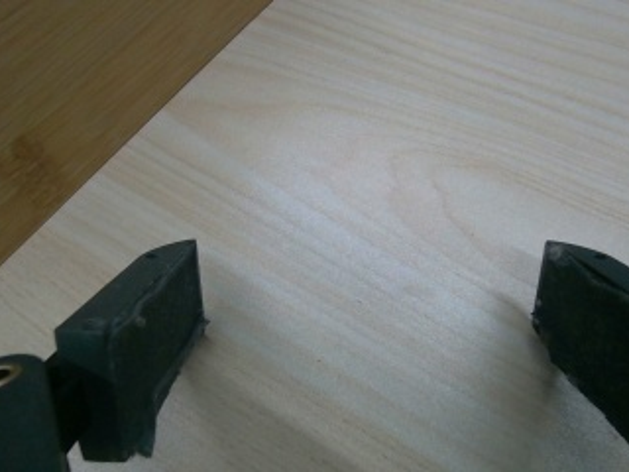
Input: I'd like the distance from the camera to the box wall at (24, 109).
Output: 10.0 centimetres
Input: Guess how far the spot at pixel (352, 170) is from the lens.
Output: 12.4 centimetres
Input: What's the depth of the spot at pixel (207, 52) in this frame?
Output: 14.5 centimetres
Input: How much distance separates the camera from the spot at pixel (193, 408)?
Output: 9.4 centimetres
Input: How far is the spot at pixel (315, 227) from where the picture was taken?
Output: 11.5 centimetres
Input: Could you check if the spot at pixel (158, 130) is closer to the camera than 20 centimetres?
Output: Yes
Input: Now find how far the box wall at (24, 109) is from the spot at pixel (315, 227).
Output: 7.4 centimetres
Input: What is the depth value of the spot at pixel (594, 160)?
Output: 12.3 centimetres
